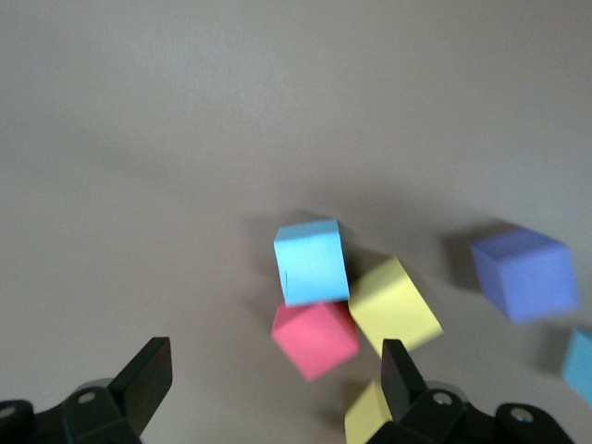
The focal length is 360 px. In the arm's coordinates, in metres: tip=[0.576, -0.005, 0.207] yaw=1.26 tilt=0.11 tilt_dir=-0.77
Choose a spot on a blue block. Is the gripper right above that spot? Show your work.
Blue block: pixel (309, 253)
Going straight down, the gripper lands at: (295, 263)
Offset right in the picture ~ 0.013 m
Offset up in the picture ~ 0.008 m
Picture right, in the arm's axes = (cos(yaw), sin(yaw)) = (cos(1.26), sin(1.26)) = (0.306, 0.952)
Picture up, in the arm's axes = (-sin(yaw), cos(yaw)) = (-0.952, 0.306)
Move = offset right * picture right + offset up * picture up = 0.013 * (0.306, 0.952) + 0.008 * (-0.952, 0.306) = (-0.004, 0.015) m
New position = tip + move = (0.576, -0.005) + (-0.004, 0.015) = (0.572, 0.010) m
Length of the move = sqrt((-0.004)**2 + 0.015**2) = 0.016 m
Lined up (within 0.02 m)? 0.016 < 0.02, so yes
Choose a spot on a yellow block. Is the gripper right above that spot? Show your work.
Yellow block: pixel (389, 309)
Going straight down, the gripper lands at: (295, 263)
Offset right in the picture ~ 0.085 m
Offset up in the picture ~ -0.044 m
Picture right, in the arm's axes = (cos(yaw), sin(yaw)) = (cos(1.26), sin(1.26)) = (0.306, 0.952)
Picture up, in the arm's axes = (-sin(yaw), cos(yaw)) = (-0.952, 0.306)
Move = offset right * picture right + offset up * picture up = 0.085 * (0.306, 0.952) + (-0.044) * (-0.952, 0.306) = (0.068, 0.067) m
New position = tip + move = (0.576, -0.005) + (0.068, 0.067) = (0.644, 0.062) m
Length of the move = sqrt(0.068**2 + 0.067**2) = 0.095 m
Lined up (within 0.02 m)? 0.095 >= 0.02, so no
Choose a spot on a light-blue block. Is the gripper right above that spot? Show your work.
Light-blue block: pixel (576, 370)
Going straight down, the gripper lands at: (295, 263)
Offset right in the picture ~ 0.295 m
Offset up in the picture ~ -0.135 m
Picture right, in the arm's axes = (cos(yaw), sin(yaw)) = (cos(1.26), sin(1.26)) = (0.306, 0.952)
Picture up, in the arm's axes = (-sin(yaw), cos(yaw)) = (-0.952, 0.306)
Move = offset right * picture right + offset up * picture up = 0.295 * (0.306, 0.952) + (-0.135) * (-0.952, 0.306) = (0.219, 0.240) m
New position = tip + move = (0.576, -0.005) + (0.219, 0.240) = (0.795, 0.235) m
Length of the move = sqrt(0.219**2 + 0.240**2) = 0.325 m
Lined up (within 0.02 m)? 0.325 >= 0.02, so no
